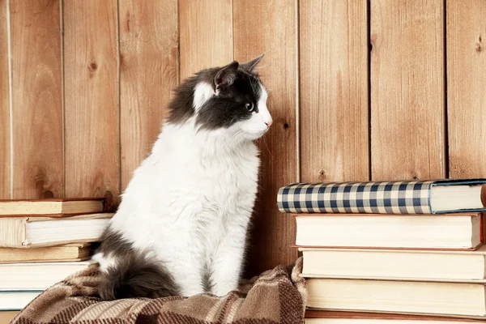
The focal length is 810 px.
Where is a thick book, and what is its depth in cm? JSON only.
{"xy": [390, 231], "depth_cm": 87.1}
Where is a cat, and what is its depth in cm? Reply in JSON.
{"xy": [190, 193], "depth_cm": 97.5}
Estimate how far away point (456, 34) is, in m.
1.000
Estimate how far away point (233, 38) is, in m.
1.110
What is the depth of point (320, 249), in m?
0.897
